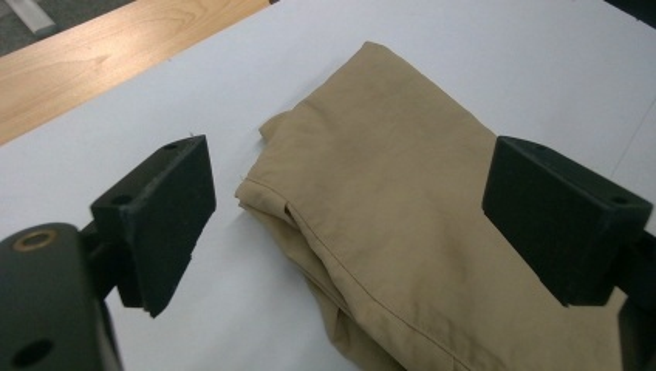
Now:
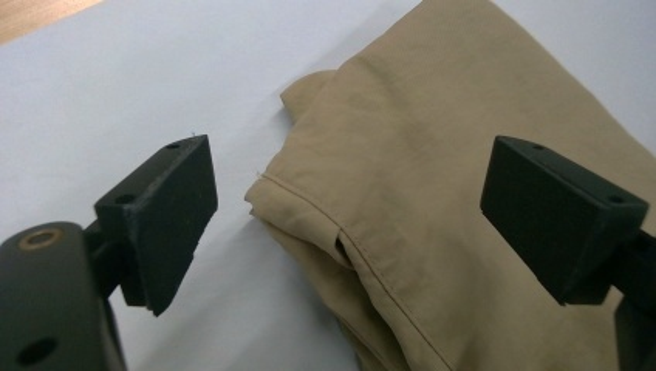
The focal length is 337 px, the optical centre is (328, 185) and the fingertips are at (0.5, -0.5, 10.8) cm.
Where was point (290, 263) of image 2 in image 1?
[268, 241]
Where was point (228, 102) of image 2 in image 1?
[224, 136]
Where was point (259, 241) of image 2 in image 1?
[246, 227]
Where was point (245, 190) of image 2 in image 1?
[235, 190]
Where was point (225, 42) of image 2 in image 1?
[222, 95]
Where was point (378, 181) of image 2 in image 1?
[315, 176]
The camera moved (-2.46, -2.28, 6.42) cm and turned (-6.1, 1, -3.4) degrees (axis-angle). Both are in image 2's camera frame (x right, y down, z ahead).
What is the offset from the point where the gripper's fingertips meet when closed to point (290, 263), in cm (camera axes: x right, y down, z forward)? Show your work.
In image 1: (268, 241)
Lens distortion: small
Corrected for the turn = (268, 241) rotated by (6.1, -1, 3.4) degrees = (260, 201)
Disparity in y = 201 - 263 = -62 px
Pixels from centre = 201 - 185 = 16 px
Depth = (focal length × move down - pixels from centre × move ahead) / disparity = (337 × (-2.28) - 16 × 6.42) / (-62) = (-768.36 - 102.72) / (-62) = -871.08 / (-62) = 14.0 cm
Right of the camera = (x - centre x) × depth / focal length = (290 - 328) × 14.0 / 337 = -1.6 cm
Down from the camera = (y - centre y) × depth / focal length = (263 - 185) × 14.0 / 337 = 3.2 cm
Offset = (right, down, depth) - fingertips = (-1.6, 3.2, 14.0) - (0.5, -0.5, 10.8) = (-2.1, 3.7, 3.2) cm
If I closed now, would that point be between the fingertips? no
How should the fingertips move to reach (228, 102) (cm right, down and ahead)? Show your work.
In image 1: (224, 136)
Lens distortion: small, but there's too little parallax to triangulate reliably
Estimated depth ≈ 15.7 cm
Right of the camera = (x - centre x) × depth / focal length = (228 - 328) × 15.7 / 337 = -4.7 cm
Down from the camera = (y - centre y) × depth / focal length = (102 - 185) × 15.7 / 337 = -3.9 cm
Offset = (right, down, depth) - fingertips = (-4.7, -3.9, 15.7) - (0.5, -0.5, 10.8) = (-5.2, -3.4, 4.9) cm
If I closed now, would that point be between the fingertips? no
